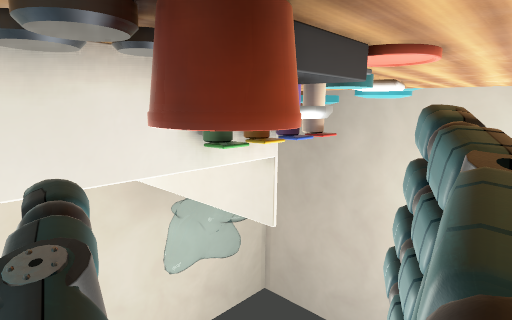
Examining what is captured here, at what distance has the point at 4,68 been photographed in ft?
0.784

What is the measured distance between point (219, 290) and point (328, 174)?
1373 mm

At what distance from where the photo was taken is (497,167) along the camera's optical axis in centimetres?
8.8

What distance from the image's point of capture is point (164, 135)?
1.125 feet

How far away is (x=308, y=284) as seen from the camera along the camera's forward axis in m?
2.900

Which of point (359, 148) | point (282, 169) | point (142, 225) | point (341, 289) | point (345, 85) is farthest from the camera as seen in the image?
point (282, 169)

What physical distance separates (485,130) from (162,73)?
138mm

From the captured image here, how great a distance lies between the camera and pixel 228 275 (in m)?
2.878

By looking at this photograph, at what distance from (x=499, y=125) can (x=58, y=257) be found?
2262 mm

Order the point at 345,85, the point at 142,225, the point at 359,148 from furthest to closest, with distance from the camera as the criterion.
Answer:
the point at 359,148 → the point at 142,225 → the point at 345,85

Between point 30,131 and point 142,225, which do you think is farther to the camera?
point 142,225

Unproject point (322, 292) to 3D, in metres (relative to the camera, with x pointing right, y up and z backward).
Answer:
(0.575, -1.145, -2.806)

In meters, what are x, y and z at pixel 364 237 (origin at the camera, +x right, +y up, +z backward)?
(0.828, -0.592, -2.478)

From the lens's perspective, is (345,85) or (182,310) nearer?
(345,85)

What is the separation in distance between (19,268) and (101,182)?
0.693 ft

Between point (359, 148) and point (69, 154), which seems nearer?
point (69, 154)

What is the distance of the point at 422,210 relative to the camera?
12.9 centimetres

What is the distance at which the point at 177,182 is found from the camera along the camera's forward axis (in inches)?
26.41

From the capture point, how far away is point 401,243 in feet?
0.538

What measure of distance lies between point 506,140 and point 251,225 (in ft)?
9.786

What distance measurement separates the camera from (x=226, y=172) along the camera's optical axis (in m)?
0.562

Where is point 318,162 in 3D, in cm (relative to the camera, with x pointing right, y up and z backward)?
(51.6, -2.1, -268.2)
